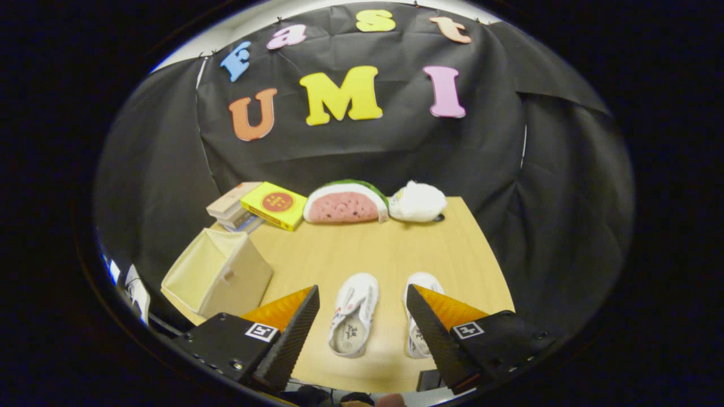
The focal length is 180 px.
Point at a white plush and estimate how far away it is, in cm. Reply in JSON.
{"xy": [417, 202], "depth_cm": 56.2}
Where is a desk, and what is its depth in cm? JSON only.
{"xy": [339, 249], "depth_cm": 52.4}
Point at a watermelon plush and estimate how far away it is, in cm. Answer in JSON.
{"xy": [345, 203], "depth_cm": 59.7}
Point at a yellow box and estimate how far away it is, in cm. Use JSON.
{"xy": [276, 204], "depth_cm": 64.8}
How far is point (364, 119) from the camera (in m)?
0.720
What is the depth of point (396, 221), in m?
0.639
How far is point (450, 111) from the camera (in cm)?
65.1
